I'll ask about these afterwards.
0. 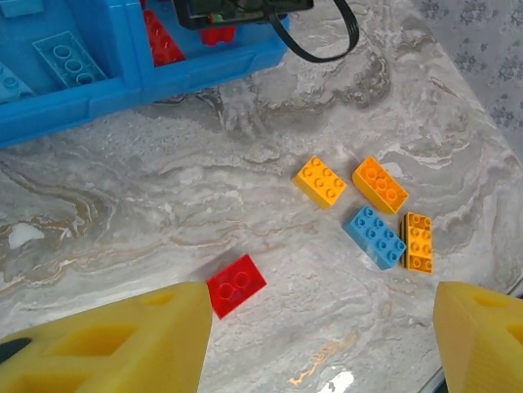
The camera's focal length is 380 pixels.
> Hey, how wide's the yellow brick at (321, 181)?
0.05 m
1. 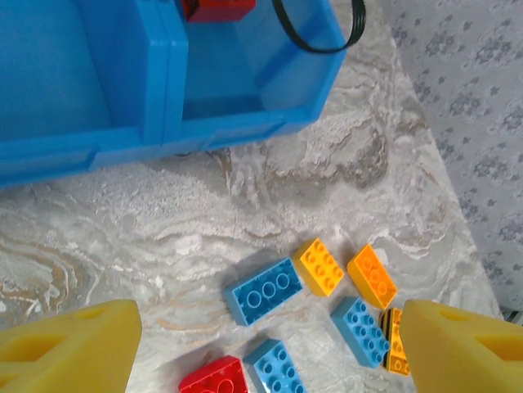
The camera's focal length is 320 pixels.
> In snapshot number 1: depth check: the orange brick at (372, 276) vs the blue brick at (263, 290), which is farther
the orange brick
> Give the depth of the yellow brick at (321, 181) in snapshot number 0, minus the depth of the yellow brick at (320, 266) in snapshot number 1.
0.09 m
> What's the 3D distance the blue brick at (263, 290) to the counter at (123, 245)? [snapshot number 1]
0.12 m
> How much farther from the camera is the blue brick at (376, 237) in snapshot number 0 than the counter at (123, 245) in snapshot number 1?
0.16 m
